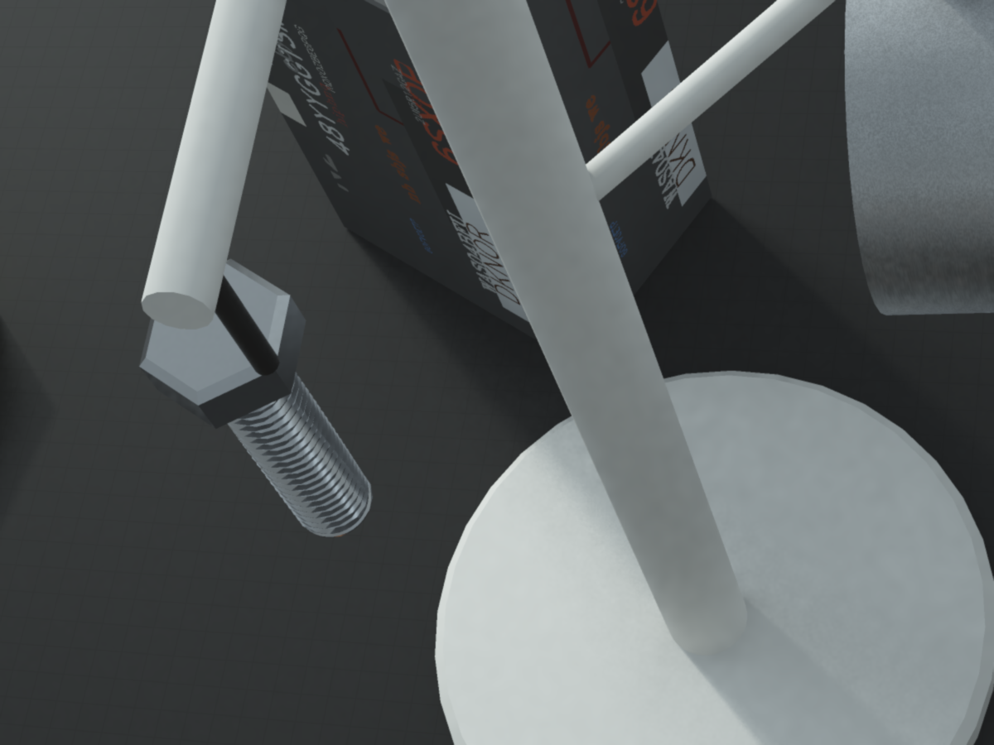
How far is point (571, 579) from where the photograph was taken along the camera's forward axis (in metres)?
0.623

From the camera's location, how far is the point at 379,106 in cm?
59.6

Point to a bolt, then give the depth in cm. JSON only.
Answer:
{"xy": [263, 405], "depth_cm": 29.8}

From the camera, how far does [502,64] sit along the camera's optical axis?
376mm

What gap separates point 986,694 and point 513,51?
0.276 meters

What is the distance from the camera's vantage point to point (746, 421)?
63.3 cm

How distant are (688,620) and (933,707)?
6.6 centimetres

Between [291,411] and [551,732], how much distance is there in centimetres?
30.8

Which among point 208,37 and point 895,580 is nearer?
point 208,37

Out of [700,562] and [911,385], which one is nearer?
[700,562]

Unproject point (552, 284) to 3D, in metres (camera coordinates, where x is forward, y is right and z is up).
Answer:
(0.435, 0.011, 0.017)

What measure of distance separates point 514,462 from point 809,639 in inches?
3.94

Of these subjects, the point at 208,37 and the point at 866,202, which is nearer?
the point at 208,37

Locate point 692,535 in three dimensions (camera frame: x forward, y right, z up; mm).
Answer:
(542, 46, -38)

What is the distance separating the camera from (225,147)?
0.892 ft

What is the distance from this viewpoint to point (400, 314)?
0.691 meters

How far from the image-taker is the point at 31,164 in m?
0.751

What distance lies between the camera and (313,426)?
0.319 metres
